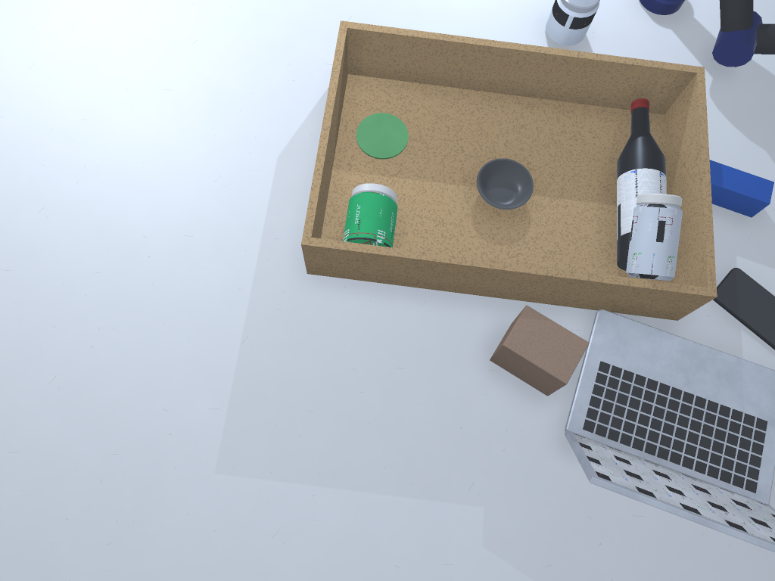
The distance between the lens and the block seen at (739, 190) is 106.3 centimetres.
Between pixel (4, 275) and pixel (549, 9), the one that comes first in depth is pixel (4, 275).
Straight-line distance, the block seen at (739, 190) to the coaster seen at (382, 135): 59.8 centimetres.
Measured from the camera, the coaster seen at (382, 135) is 111.9 centimetres away.
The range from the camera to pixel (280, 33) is 118.8 centimetres.
